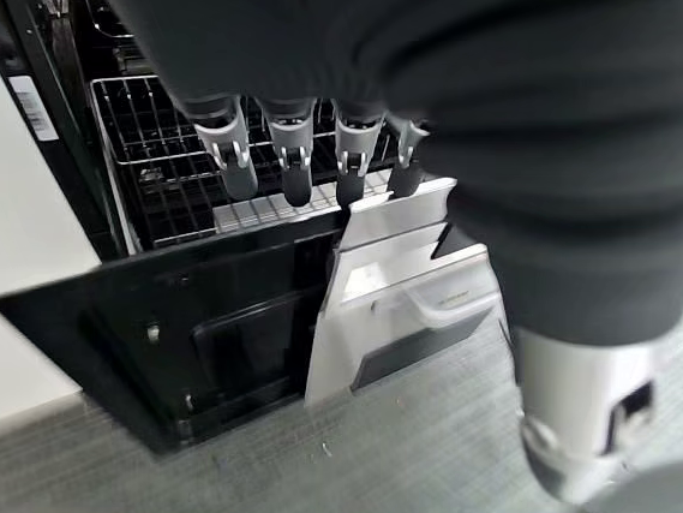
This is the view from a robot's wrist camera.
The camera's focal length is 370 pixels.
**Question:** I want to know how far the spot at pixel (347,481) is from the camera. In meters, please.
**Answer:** 0.662 meters.

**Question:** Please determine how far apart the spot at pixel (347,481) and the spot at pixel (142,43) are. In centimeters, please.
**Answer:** 74.1 centimeters.

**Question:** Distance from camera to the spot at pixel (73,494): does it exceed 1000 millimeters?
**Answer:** No.

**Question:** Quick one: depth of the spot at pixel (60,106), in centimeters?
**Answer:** 35.2 centimeters.

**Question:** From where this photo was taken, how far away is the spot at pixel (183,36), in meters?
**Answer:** 0.069 meters.

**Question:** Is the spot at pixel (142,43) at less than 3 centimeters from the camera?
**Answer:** No.

